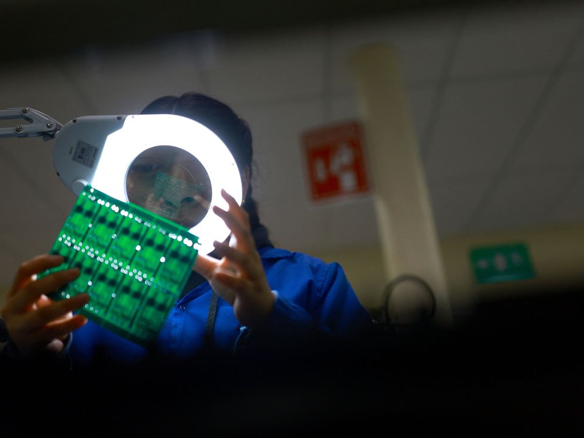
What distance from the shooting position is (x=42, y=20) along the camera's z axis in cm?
169

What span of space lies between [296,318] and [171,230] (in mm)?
166

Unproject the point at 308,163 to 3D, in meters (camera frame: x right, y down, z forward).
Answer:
(0.08, -0.26, 2.19)

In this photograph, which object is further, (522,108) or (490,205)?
(490,205)

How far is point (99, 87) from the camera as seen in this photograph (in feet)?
6.71

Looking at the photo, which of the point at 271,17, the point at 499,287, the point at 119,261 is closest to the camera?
the point at 499,287

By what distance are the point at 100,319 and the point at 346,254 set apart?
145 inches

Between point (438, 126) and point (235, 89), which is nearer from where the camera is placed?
point (235, 89)

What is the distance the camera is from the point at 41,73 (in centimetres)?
191

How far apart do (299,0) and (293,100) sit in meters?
0.58

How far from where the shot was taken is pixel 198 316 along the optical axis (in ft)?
2.38

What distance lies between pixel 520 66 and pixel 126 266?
7.60ft

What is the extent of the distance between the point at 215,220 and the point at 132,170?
0.12 m

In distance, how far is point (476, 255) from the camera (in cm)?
256

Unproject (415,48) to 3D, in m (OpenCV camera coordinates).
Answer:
(0.55, -0.75, 2.11)

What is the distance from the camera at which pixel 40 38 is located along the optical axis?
1723 mm

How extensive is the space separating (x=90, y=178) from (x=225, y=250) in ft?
0.69

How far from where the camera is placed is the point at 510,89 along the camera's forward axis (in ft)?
7.85

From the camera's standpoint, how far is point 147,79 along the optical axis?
2.02m

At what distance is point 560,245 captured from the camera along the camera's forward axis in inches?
163

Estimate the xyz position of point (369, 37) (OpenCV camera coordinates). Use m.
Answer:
(0.33, -0.78, 2.05)

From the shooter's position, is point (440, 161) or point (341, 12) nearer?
point (341, 12)

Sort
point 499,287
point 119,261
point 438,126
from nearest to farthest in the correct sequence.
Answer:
point 499,287, point 119,261, point 438,126
